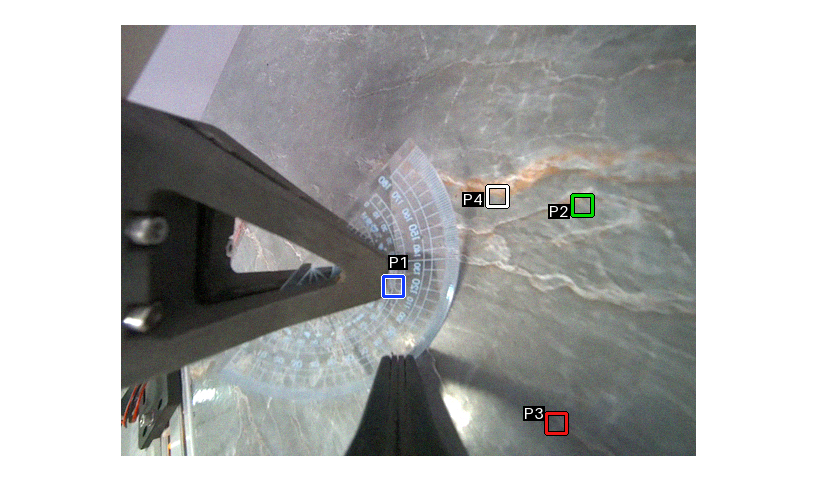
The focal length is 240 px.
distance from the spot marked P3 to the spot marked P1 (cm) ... 7
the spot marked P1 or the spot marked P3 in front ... spot marked P3
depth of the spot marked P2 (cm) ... 8
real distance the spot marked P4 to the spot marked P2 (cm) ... 3
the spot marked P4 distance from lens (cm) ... 10
